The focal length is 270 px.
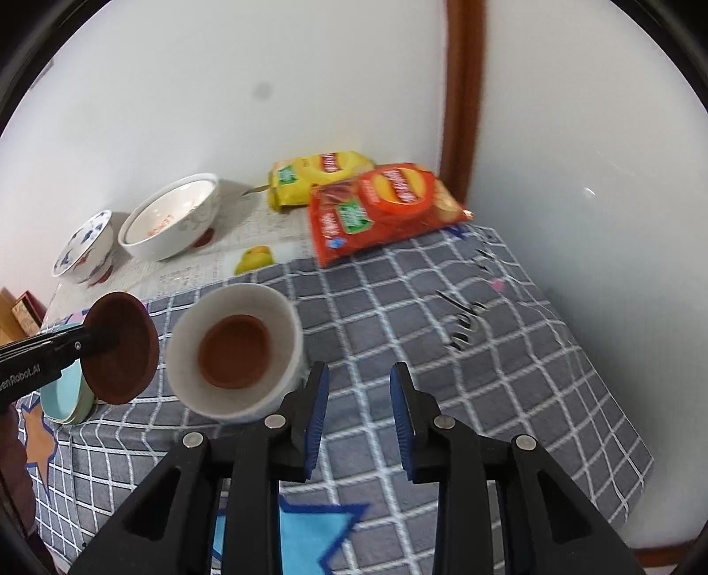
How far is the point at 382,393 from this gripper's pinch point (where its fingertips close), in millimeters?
88

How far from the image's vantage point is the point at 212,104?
1.060 feet

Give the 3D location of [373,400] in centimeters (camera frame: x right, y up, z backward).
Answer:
(1.1, -7.8, -20.6)

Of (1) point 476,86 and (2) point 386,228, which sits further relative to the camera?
(1) point 476,86

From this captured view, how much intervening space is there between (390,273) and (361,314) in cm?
6.8

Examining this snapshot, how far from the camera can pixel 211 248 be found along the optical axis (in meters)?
0.356

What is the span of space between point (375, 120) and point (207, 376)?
48.9 centimetres

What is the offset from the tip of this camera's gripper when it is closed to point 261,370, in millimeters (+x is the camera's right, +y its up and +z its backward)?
(-81, -20, -78)

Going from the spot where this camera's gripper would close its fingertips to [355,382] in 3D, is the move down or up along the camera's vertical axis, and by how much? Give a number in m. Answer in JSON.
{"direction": "down", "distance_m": 0.029}

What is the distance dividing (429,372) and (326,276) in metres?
0.159

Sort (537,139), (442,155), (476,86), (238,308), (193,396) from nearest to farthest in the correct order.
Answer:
1. (193,396)
2. (238,308)
3. (537,139)
4. (476,86)
5. (442,155)

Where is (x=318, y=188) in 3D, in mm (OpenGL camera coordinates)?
(-51, 140, -314)

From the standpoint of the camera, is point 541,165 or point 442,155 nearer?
point 541,165

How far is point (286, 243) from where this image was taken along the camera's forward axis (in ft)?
1.120

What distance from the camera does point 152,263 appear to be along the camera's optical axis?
13.95 inches

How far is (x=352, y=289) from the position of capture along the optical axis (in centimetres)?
29.3

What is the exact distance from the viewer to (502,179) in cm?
40.3

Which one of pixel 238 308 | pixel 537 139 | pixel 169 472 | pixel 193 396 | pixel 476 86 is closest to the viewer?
pixel 169 472

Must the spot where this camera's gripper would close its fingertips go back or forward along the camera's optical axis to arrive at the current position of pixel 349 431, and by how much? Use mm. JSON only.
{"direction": "forward", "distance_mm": 70}

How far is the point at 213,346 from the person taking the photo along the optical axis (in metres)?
0.218

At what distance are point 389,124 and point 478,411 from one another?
0.494 m

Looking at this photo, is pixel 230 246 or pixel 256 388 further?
pixel 230 246

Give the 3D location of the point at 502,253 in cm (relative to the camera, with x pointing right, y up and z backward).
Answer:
(20.7, 7.0, -35.5)

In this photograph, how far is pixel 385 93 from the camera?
0.390 meters

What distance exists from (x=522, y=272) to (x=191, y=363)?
1.383ft

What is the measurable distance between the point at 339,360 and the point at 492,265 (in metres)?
0.215

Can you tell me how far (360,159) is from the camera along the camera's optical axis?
402mm
